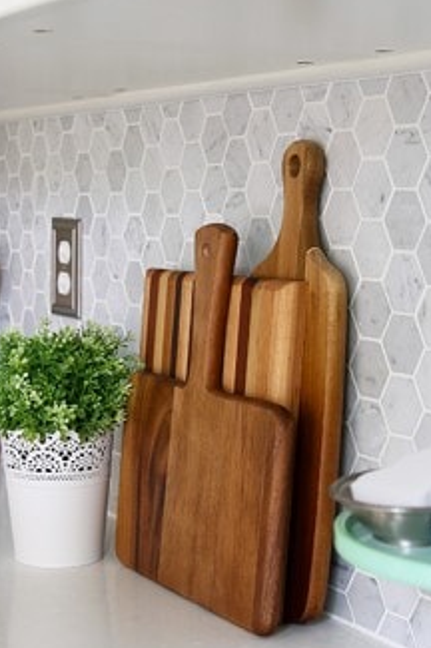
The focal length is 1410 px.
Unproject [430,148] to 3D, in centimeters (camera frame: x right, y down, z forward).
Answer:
(18, -15, 118)

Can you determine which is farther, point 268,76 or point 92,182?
point 92,182

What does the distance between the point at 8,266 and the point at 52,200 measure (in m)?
0.19

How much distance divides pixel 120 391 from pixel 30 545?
0.63 feet

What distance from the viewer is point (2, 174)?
2025mm

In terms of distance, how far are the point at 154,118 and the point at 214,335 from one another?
373 mm

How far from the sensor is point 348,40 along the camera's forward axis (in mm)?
1094

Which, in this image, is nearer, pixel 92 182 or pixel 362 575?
pixel 362 575

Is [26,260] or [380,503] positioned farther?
[26,260]

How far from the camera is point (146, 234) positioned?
5.37 feet

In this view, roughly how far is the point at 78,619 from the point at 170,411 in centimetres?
22

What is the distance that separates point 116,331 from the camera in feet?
5.23

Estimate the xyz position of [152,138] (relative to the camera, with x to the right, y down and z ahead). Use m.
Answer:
(-0.07, -0.21, 1.62)

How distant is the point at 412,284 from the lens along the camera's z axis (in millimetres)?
1205

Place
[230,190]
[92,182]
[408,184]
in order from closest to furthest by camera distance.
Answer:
[408,184], [230,190], [92,182]

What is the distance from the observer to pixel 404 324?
3.99 feet

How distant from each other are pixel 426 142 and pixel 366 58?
0.10 meters

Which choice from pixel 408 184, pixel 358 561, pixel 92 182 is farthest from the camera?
pixel 92 182

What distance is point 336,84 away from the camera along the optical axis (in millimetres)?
1286

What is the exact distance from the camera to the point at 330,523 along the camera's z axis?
1261mm

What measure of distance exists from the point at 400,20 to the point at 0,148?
1148 millimetres

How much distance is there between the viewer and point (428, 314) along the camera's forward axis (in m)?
1.19

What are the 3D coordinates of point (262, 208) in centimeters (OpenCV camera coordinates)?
(5, -11, 140)
